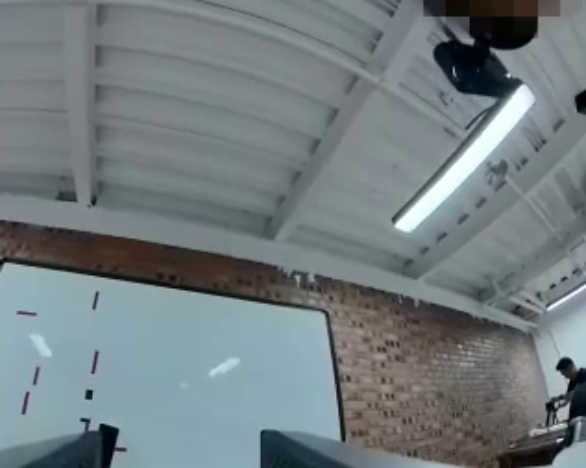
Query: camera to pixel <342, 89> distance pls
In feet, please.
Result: 5.8
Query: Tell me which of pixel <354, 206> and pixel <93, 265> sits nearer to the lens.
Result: pixel <93, 265>
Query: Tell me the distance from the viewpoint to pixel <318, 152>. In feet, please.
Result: 6.6
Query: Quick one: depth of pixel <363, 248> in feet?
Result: 9.8
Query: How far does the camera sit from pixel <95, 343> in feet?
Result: 1.9
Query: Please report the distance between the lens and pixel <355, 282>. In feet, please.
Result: 8.5
